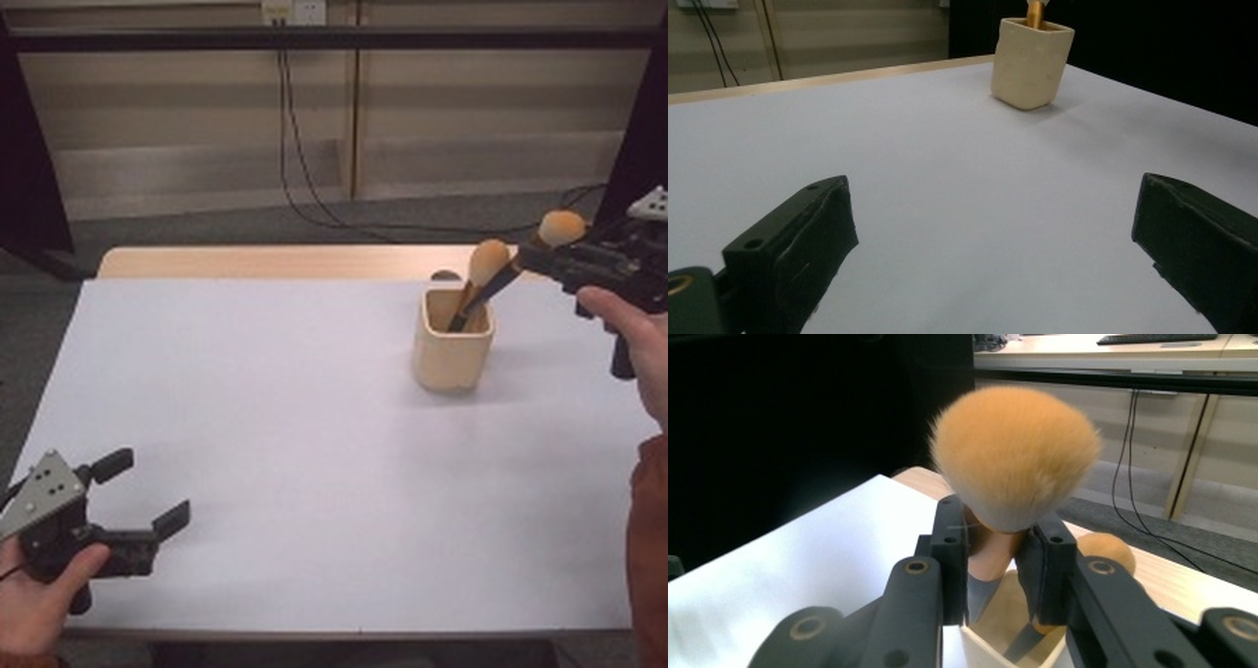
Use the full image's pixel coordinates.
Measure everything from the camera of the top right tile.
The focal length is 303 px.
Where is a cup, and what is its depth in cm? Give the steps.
Location: (1030, 63)
Opposite edges: (1021, 109), (1036, 30)
Span in the image = sqrt((1036 - 1021)^2 + (109 - 30)^2) = 80 px
Actual span ≈ 10.4 cm
Depth = focal length * actual span / span in the image = 303 * 10.4 / 80 = 39.4 cm
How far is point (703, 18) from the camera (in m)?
1.085
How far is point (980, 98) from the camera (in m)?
0.456
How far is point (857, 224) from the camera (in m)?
0.225
